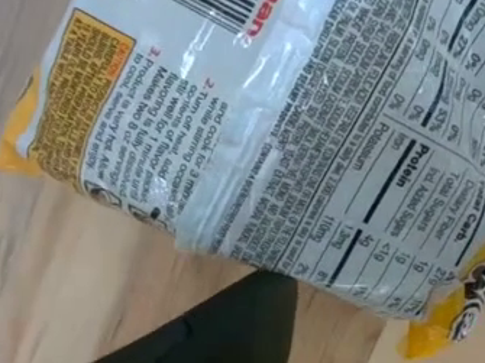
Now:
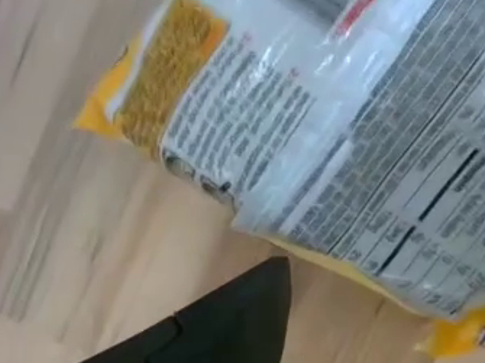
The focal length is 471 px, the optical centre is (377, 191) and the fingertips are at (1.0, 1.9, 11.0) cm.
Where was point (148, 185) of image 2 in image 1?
[59, 187]
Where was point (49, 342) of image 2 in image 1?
out of view
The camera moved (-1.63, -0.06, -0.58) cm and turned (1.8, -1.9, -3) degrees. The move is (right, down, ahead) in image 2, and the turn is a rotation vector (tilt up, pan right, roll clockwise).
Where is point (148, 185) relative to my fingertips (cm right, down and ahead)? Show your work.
Match in image 1: (59, 187)
Lens distortion: small
Without the rotation = (59, 187) rotated by (-1.8, 1.9, 3) degrees = (82, 186)
Parallax in x = 82 - 148 = -66 px
Pixels from centre = 82 - 377 = -295 px
Depth = (focal length × move right - pixels from centre × move ahead) / parallax = (471 × (-1.63) - (-295) × (-0.58)) / (-66) = (-767.73 - 171.1) / (-66) = -938.83 / (-66) = 14.2 cm
Right of the camera = (x - centre x) × depth / focal length = (148 - 377) × 14.2 / 471 = -6.9 cm
Down from the camera = (y - centre y) × depth / focal length = (185 - 191) × 14.2 / 471 = -0.2 cm
Offset = (right, down, depth) - fingertips = (-6.9, -0.2, 14.2) - (1.0, 1.9, 11.0) = (-7.9, -2.1, 3.2) cm
Between the fingers? no
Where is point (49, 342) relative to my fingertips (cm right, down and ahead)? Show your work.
Match in image 1: out of view, so can't triangulate
Depth ≈ 14.0 cm
Right of the camera ≈ -9.9 cm
Down from the camera ≈ 4.6 cm
Offset = (right, down, depth) - fingertips = (-9.9, 4.6, 14.0) - (1.0, 1.9, 11.0) = (-10.9, 2.7, 3.0) cm
Between the fingers? no
